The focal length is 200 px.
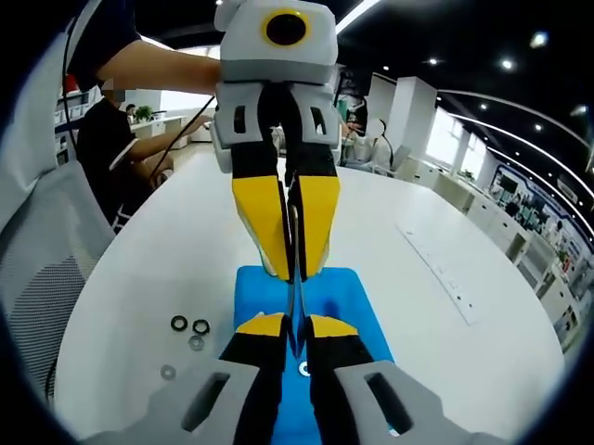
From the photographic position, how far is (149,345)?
0.12m

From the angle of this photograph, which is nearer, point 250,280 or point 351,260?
point 250,280

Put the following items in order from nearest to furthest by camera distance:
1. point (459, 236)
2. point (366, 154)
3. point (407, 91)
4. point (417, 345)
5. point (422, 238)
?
point (417, 345) < point (422, 238) < point (459, 236) < point (366, 154) < point (407, 91)

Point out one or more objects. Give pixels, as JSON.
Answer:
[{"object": "thin tweezers", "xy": [296, 279]}]

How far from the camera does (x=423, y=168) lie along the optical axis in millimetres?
2793

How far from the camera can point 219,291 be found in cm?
20.7

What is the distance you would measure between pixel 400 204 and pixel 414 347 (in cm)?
48.3

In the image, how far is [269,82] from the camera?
4.33 inches

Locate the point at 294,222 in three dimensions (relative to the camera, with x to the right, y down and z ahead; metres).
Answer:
(-0.002, -0.002, 0.092)

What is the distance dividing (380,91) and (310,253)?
5009 mm

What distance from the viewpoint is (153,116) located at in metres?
2.64

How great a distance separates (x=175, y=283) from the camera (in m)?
0.20

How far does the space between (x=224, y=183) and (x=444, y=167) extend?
519.3 centimetres

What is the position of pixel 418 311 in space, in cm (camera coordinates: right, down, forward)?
(17.1, 12.1, 22.5)

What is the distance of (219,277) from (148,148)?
25.09 inches

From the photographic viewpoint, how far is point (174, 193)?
1.241ft

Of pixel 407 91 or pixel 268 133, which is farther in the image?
pixel 407 91

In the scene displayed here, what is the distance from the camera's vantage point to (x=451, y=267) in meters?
0.32
